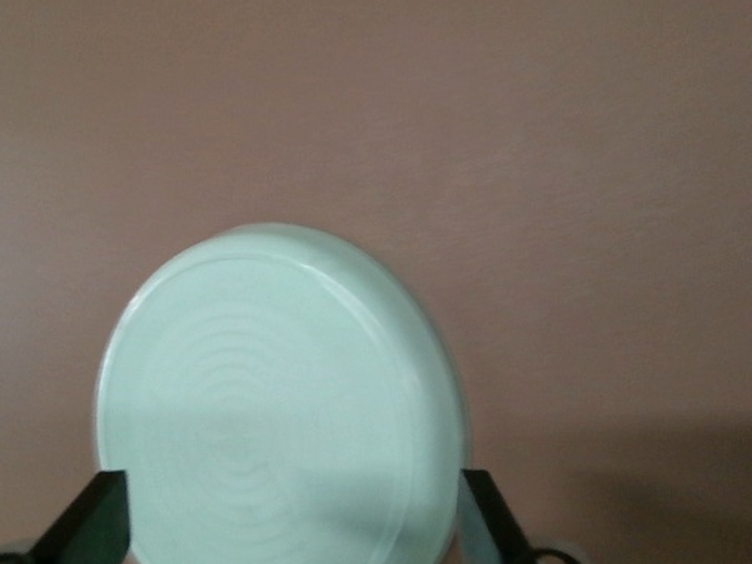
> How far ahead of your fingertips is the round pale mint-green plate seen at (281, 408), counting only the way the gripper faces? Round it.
7 centimeters more.
